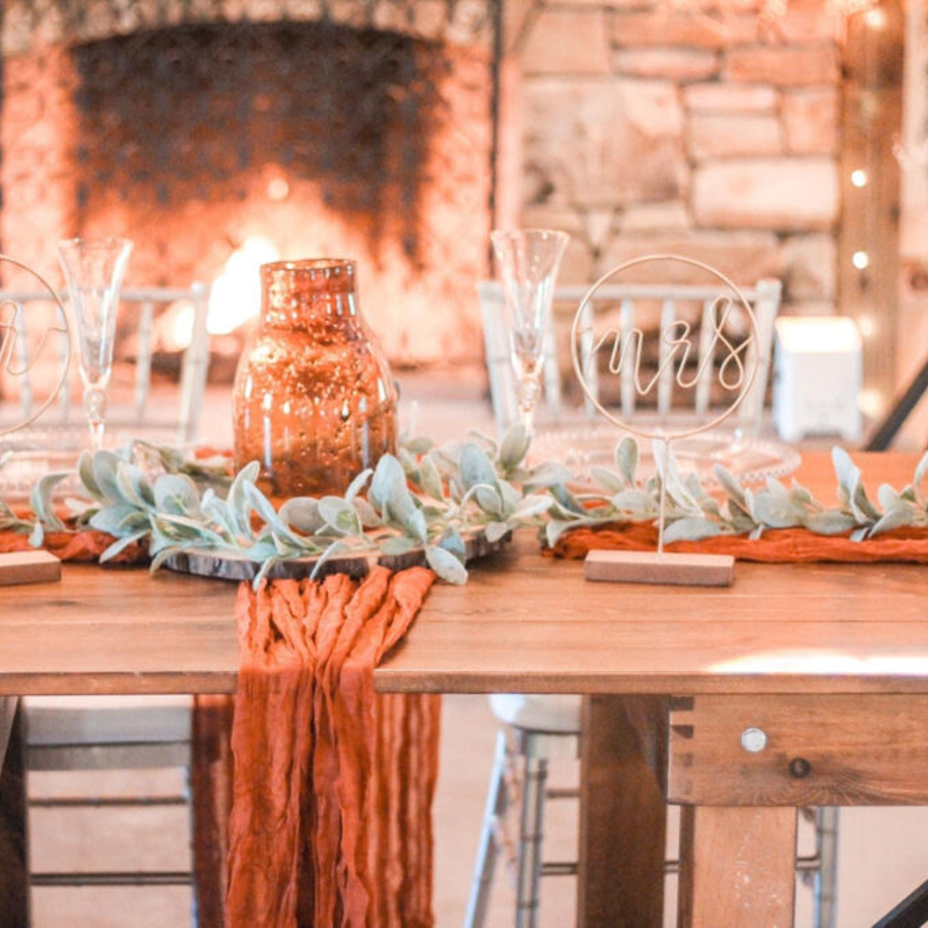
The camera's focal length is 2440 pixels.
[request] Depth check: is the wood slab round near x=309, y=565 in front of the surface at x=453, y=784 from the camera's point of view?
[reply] yes
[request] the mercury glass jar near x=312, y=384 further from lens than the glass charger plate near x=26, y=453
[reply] no
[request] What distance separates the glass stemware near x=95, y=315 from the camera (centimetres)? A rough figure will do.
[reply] 262
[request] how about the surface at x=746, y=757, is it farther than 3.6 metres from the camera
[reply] no
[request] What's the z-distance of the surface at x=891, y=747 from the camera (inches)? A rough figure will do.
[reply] 83
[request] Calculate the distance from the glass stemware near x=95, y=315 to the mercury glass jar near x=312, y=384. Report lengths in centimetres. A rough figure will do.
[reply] 29
